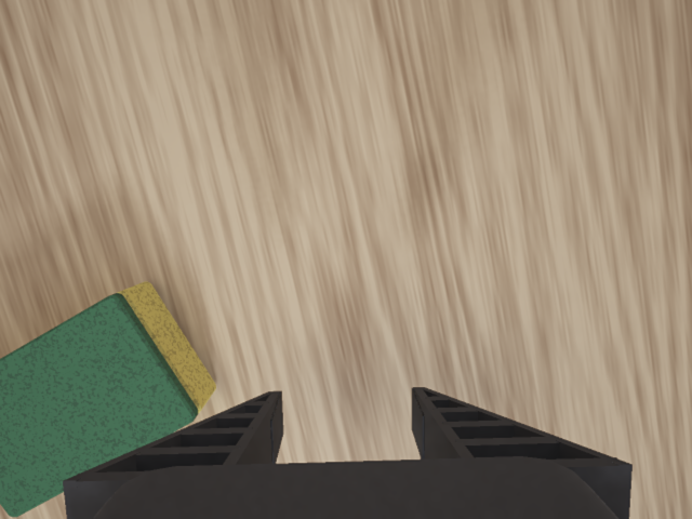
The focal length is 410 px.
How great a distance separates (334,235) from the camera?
0.637ft

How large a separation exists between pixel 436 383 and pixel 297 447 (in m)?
0.078

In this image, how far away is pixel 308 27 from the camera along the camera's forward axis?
0.181m

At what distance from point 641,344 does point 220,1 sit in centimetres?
25.4

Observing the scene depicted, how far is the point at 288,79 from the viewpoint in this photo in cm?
18.4

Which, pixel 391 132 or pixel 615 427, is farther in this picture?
pixel 615 427

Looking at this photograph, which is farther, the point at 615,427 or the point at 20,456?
the point at 615,427

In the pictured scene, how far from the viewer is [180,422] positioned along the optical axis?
17.4 centimetres

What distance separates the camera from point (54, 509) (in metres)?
0.215

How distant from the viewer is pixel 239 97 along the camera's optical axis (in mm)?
185

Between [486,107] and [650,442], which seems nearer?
[486,107]

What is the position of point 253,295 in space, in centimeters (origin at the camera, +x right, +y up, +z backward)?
(-4.5, -1.8, -19.8)

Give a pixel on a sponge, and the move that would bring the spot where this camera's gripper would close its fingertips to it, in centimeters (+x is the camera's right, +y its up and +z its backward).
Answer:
(94, 394), offset (-10.6, 0.1, -1.6)

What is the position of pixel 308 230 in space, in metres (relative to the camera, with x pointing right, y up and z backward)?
(-0.018, 0.014, -0.194)

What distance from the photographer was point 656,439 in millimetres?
208

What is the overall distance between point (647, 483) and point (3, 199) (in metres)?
0.348

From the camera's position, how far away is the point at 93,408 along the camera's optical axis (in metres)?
0.173

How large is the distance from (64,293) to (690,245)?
0.301m
